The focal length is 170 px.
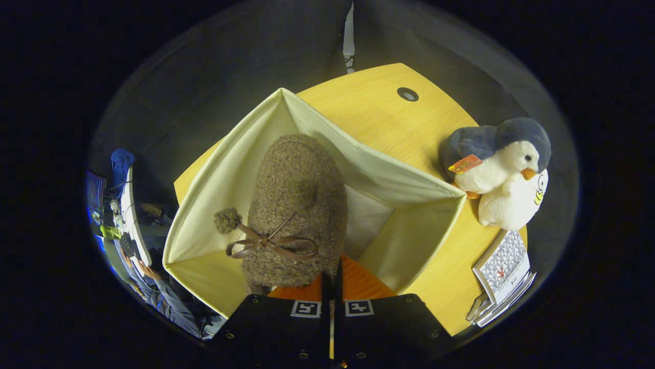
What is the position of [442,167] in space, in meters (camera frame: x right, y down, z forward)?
(0.220, -0.053, 0.280)

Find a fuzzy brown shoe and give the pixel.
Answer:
(297, 204)

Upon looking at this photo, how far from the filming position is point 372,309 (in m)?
0.06

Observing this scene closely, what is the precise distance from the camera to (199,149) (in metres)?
0.61

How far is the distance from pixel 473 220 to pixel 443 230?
26.6 centimetres

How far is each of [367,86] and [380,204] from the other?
0.32 metres

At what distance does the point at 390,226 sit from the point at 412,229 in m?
0.07

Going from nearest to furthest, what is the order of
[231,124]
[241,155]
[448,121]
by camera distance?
[241,155]
[448,121]
[231,124]

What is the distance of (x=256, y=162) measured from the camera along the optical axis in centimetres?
17.0

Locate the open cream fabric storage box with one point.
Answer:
[409,184]

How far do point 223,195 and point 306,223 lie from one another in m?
0.11

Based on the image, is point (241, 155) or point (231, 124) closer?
point (241, 155)

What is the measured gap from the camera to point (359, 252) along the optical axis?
0.831 feet

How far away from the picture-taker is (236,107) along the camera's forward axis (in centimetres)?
55.1

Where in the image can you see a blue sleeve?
(170, 298)

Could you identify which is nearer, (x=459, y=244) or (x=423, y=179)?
(x=423, y=179)

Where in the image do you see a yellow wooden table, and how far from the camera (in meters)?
(378, 118), 0.306 meters

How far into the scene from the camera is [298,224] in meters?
0.11

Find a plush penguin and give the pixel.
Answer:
(504, 172)

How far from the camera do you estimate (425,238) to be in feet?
0.39

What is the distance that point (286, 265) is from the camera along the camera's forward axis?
0.10 meters

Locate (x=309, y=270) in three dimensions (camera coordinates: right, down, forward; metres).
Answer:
(-0.015, 0.060, 0.099)
